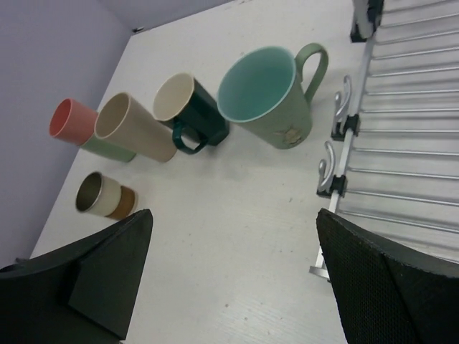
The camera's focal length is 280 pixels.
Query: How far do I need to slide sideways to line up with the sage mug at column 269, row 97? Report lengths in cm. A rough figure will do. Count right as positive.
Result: 5
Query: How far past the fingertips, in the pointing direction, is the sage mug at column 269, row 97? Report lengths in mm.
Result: 262
